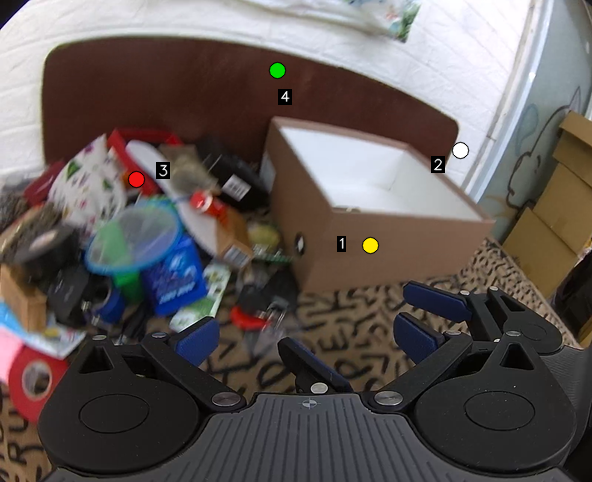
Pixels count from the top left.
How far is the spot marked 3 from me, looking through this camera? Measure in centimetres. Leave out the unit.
26.0
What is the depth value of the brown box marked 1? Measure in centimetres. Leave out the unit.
28.7
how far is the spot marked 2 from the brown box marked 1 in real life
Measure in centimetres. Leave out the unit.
60.1
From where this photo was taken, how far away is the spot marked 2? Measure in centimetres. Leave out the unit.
66.6
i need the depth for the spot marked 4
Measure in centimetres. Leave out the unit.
36.8
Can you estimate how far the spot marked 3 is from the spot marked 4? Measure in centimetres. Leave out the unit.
27.1
